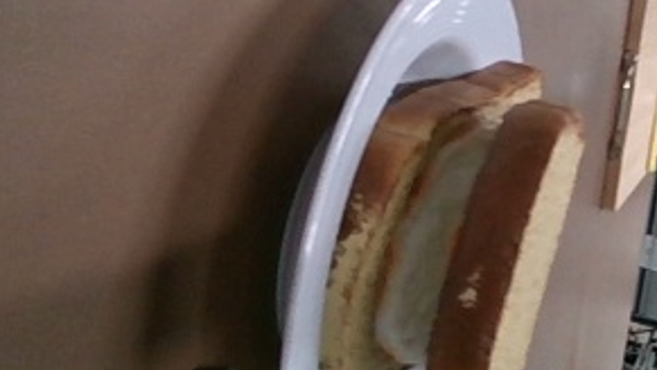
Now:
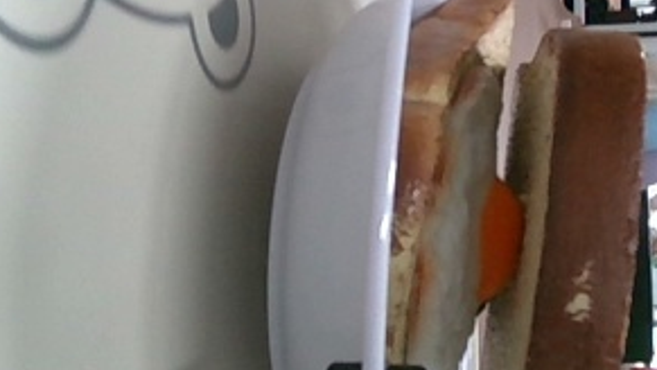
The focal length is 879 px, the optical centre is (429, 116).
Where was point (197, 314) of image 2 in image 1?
out of view
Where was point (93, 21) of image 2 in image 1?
out of view
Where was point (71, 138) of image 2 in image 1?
out of view
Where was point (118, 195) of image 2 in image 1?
out of view
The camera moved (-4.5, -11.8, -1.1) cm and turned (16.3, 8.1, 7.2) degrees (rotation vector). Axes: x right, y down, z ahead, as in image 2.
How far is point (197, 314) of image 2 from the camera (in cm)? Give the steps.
Same point in image 1: out of view, so can't triangulate
Estimated depth ≈ 19.1 cm
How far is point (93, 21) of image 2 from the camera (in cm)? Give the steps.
Same point in image 1: out of view, so can't triangulate
Estimated depth ≈ 15.8 cm
